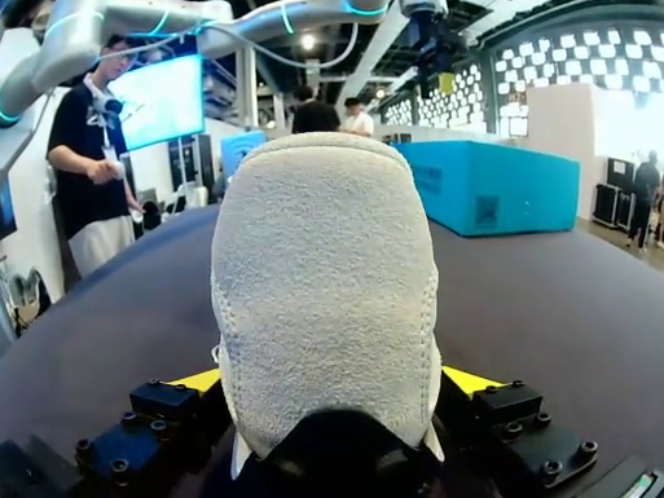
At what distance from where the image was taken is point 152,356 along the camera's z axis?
163 mm

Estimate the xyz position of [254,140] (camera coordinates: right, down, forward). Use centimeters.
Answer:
(-85.7, -121.5, 277.3)

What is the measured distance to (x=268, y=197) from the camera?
0.063m

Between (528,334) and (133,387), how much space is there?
0.937 feet

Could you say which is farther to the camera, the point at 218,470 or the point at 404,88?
the point at 404,88

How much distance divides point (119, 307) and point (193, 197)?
382.8 centimetres

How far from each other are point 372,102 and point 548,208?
758.5 cm

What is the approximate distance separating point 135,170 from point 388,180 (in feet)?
11.816

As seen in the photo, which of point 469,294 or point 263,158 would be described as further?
point 469,294

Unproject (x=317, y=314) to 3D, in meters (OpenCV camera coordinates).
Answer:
(-0.003, 0.014, 0.058)

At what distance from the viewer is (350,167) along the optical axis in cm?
6.4

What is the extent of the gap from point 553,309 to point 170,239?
0.613 m

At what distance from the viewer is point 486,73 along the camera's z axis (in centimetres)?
451.7

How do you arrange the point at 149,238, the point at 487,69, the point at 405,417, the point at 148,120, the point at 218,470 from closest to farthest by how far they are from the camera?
1. the point at 405,417
2. the point at 218,470
3. the point at 149,238
4. the point at 148,120
5. the point at 487,69

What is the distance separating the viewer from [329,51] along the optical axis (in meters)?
5.254

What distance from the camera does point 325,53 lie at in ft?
17.697

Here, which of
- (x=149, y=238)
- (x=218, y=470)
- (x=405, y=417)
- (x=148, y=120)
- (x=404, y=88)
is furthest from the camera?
(x=404, y=88)

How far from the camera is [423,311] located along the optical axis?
0.204 feet

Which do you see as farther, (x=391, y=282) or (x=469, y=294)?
(x=469, y=294)

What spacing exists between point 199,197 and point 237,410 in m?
4.299

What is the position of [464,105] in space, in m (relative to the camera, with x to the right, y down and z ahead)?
(3.186, -3.607, 5.472)

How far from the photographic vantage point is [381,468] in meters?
0.043

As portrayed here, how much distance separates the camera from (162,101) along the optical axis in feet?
4.706
